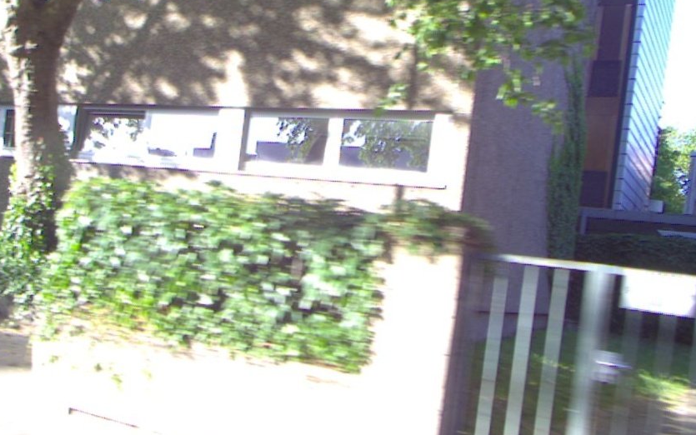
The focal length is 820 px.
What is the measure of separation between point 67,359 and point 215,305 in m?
1.35

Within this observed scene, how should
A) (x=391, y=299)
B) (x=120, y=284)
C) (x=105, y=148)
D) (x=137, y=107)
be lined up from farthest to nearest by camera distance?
(x=105, y=148)
(x=137, y=107)
(x=120, y=284)
(x=391, y=299)

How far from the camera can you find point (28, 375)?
7.39m

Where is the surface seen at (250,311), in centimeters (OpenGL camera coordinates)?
(-65, -59, -532)

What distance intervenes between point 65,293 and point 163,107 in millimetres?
11135

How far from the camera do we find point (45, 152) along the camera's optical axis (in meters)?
11.9

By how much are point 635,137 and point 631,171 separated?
3.88 feet

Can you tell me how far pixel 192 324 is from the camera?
18.0 ft

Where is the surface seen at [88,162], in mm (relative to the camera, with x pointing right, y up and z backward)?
(-5555, 1155, -17150)

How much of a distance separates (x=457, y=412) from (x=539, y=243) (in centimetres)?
1475

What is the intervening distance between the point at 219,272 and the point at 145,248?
2.17 feet

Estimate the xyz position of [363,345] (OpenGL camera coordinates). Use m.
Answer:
(0.09, -0.74, -4.93)

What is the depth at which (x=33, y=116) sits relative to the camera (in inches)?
463

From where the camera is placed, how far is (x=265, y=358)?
520 cm

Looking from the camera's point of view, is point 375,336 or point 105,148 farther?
point 105,148

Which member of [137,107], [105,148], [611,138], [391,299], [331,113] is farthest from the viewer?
[611,138]

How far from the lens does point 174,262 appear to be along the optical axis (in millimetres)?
5569

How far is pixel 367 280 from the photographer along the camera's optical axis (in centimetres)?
499

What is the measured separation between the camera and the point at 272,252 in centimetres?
551

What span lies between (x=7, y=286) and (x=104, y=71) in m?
7.77

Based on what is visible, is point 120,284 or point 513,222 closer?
point 120,284

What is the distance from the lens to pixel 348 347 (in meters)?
4.99

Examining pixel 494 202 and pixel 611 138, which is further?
pixel 611 138
